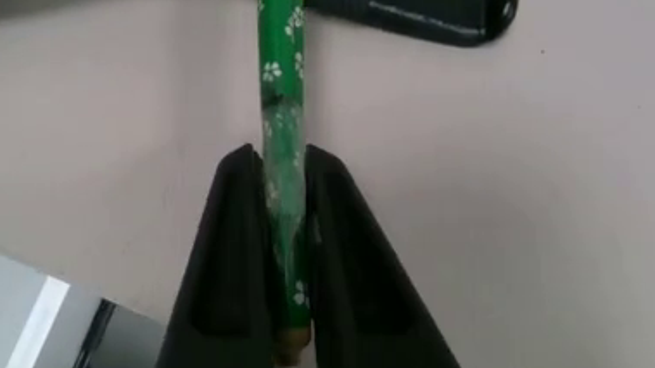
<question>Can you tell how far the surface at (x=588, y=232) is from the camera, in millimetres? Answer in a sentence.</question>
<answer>In this image, the depth of the surface at (x=588, y=232) is roughly 142 mm.</answer>
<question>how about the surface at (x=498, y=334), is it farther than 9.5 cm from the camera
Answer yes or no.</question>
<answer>yes</answer>
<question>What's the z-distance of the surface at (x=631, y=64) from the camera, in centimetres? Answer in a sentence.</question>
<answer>The estimated depth of the surface at (x=631, y=64) from the camera is 15.5 cm.</answer>
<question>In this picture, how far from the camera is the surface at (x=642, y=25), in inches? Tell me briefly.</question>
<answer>The depth of the surface at (x=642, y=25) is 6.2 in.</answer>
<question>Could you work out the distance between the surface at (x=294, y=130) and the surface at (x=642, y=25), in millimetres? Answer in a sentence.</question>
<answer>A straight line from the surface at (x=294, y=130) to the surface at (x=642, y=25) would be 103 mm long.</answer>
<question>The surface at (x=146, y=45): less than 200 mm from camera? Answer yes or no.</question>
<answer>yes</answer>
